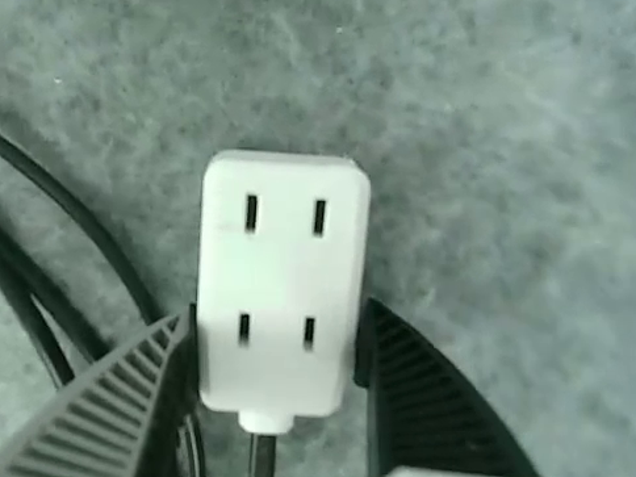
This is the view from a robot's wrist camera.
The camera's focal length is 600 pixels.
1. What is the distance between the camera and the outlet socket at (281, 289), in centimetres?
Approximately 11 centimetres.
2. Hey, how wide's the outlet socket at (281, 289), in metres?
Approximately 0.03 metres.
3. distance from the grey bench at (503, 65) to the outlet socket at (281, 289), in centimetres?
Approximately 6 centimetres.
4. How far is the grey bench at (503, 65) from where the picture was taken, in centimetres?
Approximately 12 centimetres.
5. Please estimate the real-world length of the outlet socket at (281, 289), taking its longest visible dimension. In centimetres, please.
Approximately 5 centimetres.
